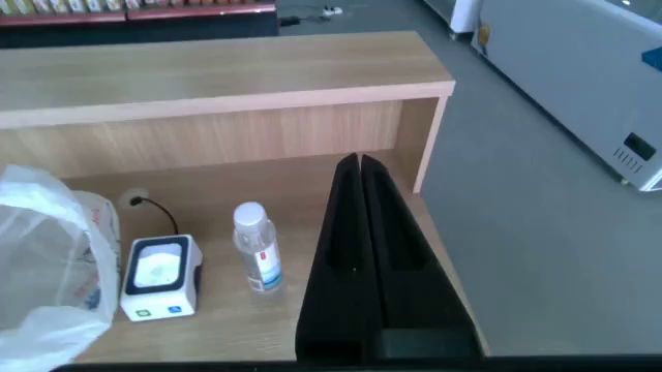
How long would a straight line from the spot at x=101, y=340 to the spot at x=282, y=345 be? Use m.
Around 0.264 m.

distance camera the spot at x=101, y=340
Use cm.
Around 48.7 cm.

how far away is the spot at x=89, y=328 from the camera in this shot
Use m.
Around 0.430 m.

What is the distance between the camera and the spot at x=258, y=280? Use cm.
Around 52.5 cm.

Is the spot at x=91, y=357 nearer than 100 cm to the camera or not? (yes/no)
Yes.

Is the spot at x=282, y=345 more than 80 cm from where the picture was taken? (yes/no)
No.

